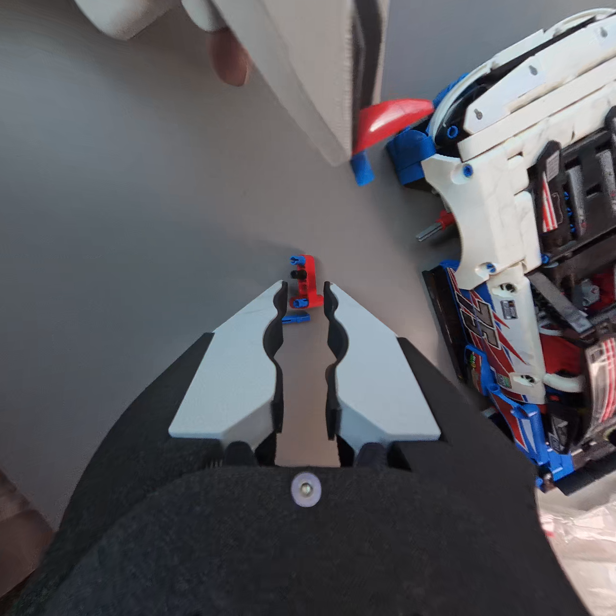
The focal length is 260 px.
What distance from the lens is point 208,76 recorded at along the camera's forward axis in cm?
12.3

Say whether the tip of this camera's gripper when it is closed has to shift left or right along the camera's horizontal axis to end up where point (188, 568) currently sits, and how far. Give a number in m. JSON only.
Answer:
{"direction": "left", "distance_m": 0.019}

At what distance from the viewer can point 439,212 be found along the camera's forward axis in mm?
162

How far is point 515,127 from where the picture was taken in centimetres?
10.8

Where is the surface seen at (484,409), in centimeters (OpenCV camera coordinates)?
(15.0, 8.6, 21.9)

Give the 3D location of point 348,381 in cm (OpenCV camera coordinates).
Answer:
(1.2, 2.2, 7.7)

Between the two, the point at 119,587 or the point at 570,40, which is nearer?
the point at 119,587

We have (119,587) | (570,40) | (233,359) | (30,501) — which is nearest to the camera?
(119,587)

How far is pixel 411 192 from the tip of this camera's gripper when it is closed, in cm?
8.3

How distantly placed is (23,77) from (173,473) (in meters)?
0.176

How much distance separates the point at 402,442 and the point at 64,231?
0.584 ft

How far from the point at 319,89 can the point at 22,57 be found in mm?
152

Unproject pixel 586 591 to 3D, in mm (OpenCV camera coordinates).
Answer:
(286, 291, 266)

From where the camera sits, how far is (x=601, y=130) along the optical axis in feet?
0.379

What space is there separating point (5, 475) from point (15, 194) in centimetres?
17.5

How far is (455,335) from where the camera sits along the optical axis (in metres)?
0.184

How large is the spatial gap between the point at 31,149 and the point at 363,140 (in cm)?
15.7

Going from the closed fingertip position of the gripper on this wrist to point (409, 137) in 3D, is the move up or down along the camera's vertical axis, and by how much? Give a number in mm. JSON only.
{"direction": "up", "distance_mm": 68}

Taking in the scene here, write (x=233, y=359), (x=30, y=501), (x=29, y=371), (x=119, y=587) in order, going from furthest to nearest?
(x=30, y=501)
(x=29, y=371)
(x=233, y=359)
(x=119, y=587)

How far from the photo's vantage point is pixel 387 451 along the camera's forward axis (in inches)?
2.52

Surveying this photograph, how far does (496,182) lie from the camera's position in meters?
0.113

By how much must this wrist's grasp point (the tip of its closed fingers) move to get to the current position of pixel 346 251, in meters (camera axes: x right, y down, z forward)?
(0.024, -0.020, 0.007)

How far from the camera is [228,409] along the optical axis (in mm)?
68

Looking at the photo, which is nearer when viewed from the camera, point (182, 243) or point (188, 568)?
point (188, 568)

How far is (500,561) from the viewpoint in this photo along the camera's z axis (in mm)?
41

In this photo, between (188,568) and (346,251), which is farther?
(346,251)

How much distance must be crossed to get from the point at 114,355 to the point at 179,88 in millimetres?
147
